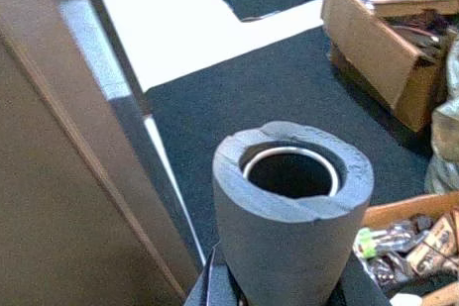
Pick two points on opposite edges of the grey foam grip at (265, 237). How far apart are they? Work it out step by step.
True size ~ 2.4 cm
Edge pixels: (217, 220), (343, 265)
Apparent size = sqrt((343 - 217)**2 + (265 - 220)**2) = 134 px
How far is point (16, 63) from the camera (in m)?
0.397
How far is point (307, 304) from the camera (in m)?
0.077
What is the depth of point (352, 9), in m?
1.189
